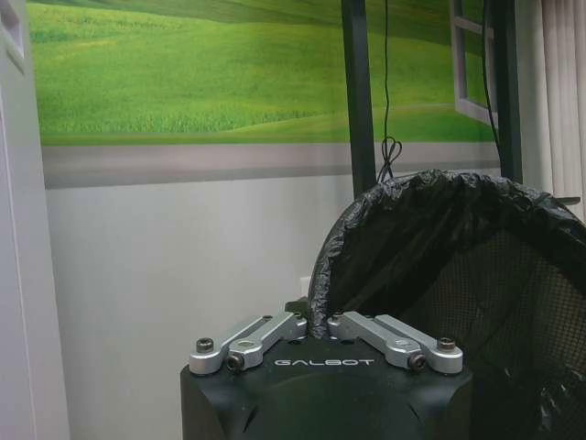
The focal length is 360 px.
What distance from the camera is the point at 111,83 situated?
76.5 cm

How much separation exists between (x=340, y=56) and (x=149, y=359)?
0.89 metres

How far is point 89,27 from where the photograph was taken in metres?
0.75

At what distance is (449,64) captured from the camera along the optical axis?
110.3 cm

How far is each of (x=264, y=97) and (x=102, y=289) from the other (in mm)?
577

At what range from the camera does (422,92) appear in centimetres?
106.8

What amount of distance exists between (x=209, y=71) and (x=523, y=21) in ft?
3.15

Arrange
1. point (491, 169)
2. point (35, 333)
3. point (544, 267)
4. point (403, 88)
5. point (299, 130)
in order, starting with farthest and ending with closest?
point (491, 169) → point (403, 88) → point (299, 130) → point (35, 333) → point (544, 267)

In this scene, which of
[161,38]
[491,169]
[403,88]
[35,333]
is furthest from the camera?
[491,169]

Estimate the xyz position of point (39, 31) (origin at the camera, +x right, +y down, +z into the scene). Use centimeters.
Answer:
(-50.8, -38.6, 71.6)

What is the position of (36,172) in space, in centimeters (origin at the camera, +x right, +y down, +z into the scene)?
(-34.7, -7.0, 48.1)

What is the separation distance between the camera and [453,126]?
1.11 meters

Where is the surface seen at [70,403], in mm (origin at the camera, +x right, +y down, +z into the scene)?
(-468, 377, 751)

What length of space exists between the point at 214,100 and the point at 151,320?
0.53 m

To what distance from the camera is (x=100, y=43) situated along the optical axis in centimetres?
75.6

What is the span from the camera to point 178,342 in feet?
2.71

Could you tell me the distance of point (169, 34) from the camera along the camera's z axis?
80.8 cm

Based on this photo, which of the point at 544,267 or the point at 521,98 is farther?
the point at 521,98

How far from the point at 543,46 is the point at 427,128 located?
418mm

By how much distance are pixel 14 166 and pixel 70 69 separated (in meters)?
0.46

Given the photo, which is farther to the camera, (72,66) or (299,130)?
(299,130)

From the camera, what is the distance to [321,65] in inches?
37.26

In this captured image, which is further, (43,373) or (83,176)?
(83,176)
